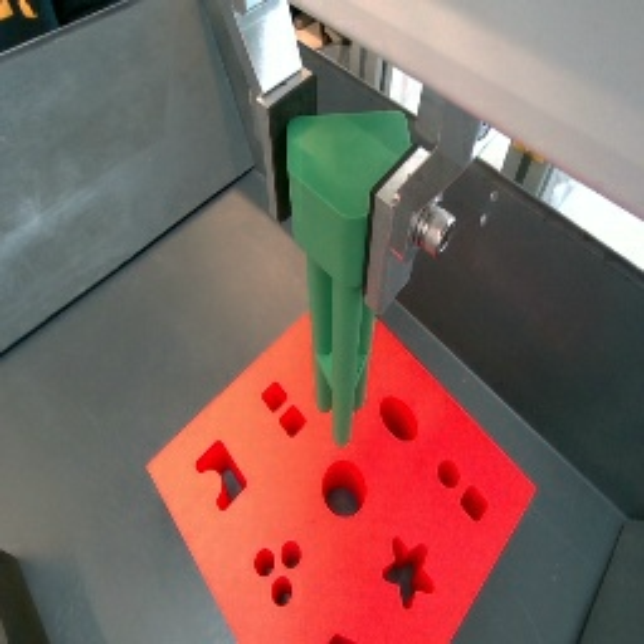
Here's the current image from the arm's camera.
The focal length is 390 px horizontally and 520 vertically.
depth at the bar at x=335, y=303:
6.0 inches
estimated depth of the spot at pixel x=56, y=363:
16.7 inches
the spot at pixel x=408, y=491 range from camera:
12.4 inches
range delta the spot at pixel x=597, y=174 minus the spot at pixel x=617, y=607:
-9.2 inches
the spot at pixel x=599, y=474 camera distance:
14.1 inches
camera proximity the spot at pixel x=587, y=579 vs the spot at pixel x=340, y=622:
The spot at pixel x=340, y=622
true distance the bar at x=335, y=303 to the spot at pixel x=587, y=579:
13.2 inches
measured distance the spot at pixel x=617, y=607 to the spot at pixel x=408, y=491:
6.5 inches
